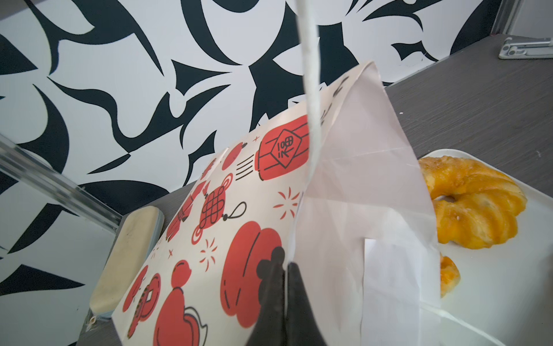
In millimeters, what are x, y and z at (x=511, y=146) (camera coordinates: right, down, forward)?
(369, -27, 312)

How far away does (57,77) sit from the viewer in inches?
13.36

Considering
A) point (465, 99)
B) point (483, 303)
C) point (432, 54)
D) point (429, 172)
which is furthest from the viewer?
point (432, 54)

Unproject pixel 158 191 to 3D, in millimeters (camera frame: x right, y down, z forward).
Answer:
(-342, 67, 526)

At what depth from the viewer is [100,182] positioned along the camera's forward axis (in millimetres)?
467

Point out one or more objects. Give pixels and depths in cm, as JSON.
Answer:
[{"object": "paper bag", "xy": [239, 195], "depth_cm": 15.1}]

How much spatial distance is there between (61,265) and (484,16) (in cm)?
117.4

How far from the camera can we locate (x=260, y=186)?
138mm

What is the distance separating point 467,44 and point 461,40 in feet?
0.118

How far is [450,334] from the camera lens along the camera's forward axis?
0.198 m

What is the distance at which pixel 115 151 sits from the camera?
43.8 cm

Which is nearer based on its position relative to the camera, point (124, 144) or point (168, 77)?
point (168, 77)

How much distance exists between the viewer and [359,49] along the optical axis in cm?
48.2

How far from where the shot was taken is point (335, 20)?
43.1cm

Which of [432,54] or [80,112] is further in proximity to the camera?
[432,54]

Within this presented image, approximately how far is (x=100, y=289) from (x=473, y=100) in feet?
2.505

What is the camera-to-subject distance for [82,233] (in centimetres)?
45.0

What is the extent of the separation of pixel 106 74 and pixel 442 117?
2.164 ft
